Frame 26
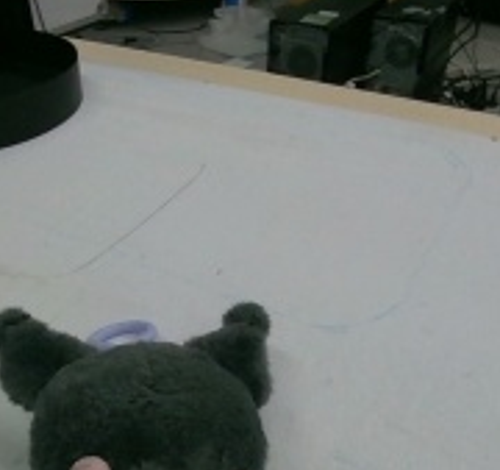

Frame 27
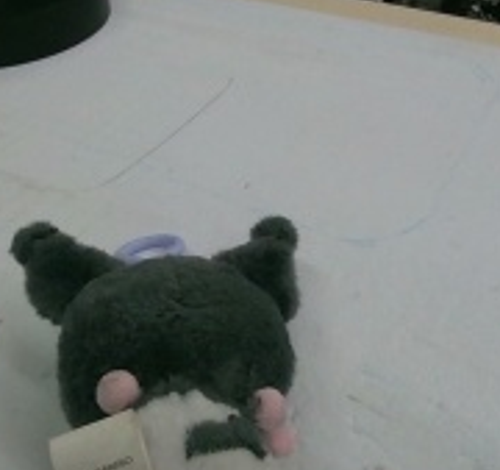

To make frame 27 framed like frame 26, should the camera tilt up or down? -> up
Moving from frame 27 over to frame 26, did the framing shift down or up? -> up
